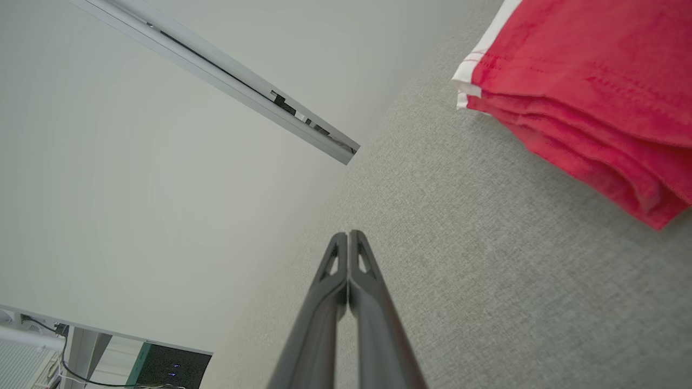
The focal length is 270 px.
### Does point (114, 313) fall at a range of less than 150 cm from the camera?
Yes

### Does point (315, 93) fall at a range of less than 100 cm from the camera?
Yes

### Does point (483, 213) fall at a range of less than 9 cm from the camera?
No

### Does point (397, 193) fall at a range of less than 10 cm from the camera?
No

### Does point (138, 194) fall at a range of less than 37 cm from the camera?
No

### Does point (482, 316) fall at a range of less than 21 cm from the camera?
Yes

